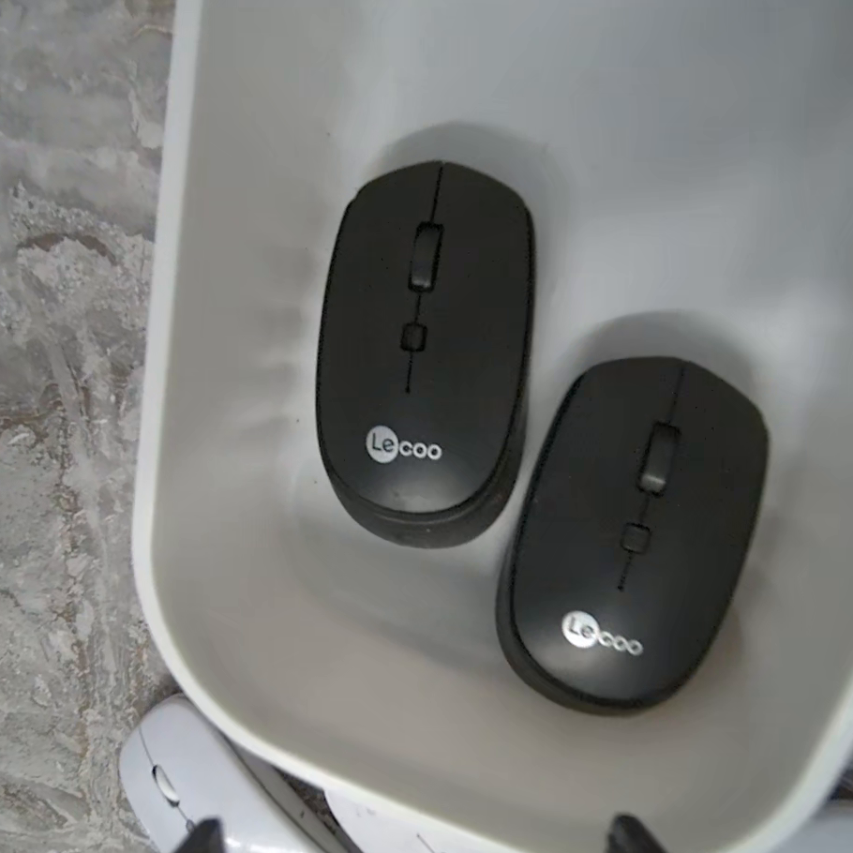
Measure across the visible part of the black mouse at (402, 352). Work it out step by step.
Real size ≈ 5.6 cm
Edge pixels: (319, 346), (527, 361)
Size in pixels = √((527 − 319)² + (361 − 346)²) = 209 px
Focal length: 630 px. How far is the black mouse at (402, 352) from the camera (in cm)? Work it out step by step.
Distance = focal length × real size ÷ size in pixels = 630 × 5.6 ÷ 209 = 16.9 cm
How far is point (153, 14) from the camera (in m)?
0.19
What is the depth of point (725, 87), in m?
0.16
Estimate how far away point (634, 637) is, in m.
0.17
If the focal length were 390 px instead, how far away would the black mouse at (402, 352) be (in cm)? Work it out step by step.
Distance = focal length × real size ÷ size in pixels = 390 × 5.6 ÷ 209 = 10.4 cm
